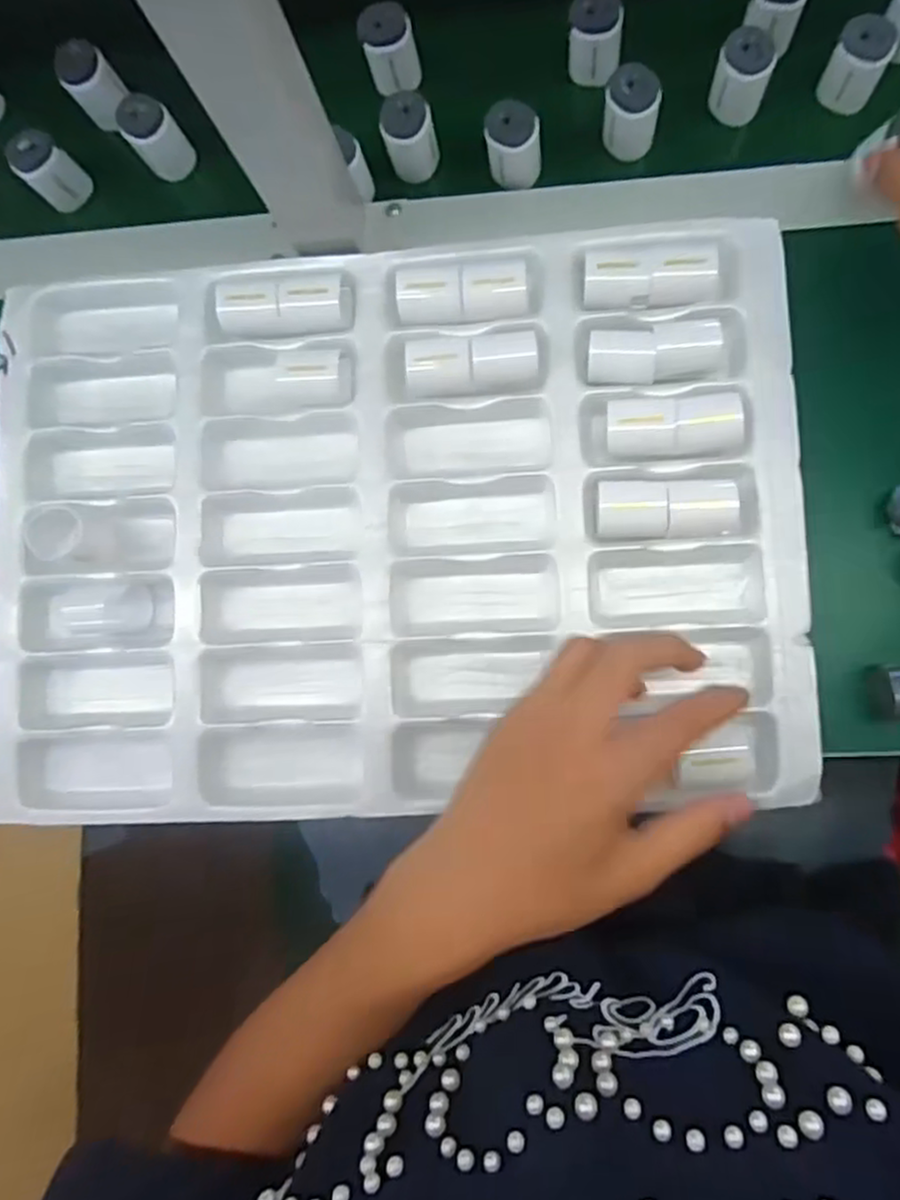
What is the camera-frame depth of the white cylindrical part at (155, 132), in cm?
43.7
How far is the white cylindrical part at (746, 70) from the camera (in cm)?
40.8
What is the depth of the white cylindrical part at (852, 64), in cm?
40.1
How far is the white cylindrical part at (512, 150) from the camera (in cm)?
41.7
